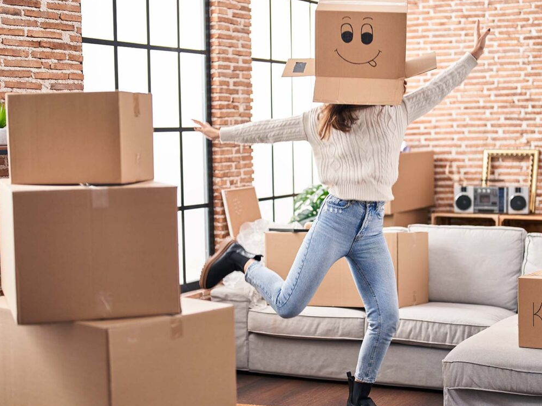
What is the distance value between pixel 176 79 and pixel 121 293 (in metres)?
3.50

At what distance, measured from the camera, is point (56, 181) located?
2245 mm

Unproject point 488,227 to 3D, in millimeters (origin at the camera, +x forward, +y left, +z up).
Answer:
(4282, -1184, -133)

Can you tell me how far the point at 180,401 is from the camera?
219 cm

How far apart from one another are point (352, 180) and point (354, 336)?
4.16ft

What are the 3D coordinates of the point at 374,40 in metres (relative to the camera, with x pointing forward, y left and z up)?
(2.99, -0.39, 0.61)

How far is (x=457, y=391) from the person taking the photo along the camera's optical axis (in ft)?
11.0

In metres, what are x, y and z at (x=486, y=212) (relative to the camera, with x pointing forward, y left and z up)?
(7.09, -1.94, -0.09)

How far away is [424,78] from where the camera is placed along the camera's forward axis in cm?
780

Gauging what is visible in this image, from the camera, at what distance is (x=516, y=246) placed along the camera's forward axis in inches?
165

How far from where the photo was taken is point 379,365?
11.2 ft

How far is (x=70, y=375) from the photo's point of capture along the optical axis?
6.99 ft

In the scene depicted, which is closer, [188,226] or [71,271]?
[71,271]

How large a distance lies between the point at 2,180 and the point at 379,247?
147cm

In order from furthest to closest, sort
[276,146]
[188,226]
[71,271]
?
[276,146] > [188,226] > [71,271]

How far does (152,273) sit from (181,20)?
3.64 m

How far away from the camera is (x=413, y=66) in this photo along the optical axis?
119 inches

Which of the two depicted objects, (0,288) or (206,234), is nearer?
(0,288)

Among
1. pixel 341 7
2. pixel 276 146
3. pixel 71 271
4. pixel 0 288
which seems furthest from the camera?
pixel 276 146

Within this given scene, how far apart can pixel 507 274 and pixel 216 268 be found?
1.63 metres

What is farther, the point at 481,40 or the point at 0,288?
the point at 0,288

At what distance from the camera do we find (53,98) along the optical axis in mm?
2245

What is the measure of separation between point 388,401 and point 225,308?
1865mm
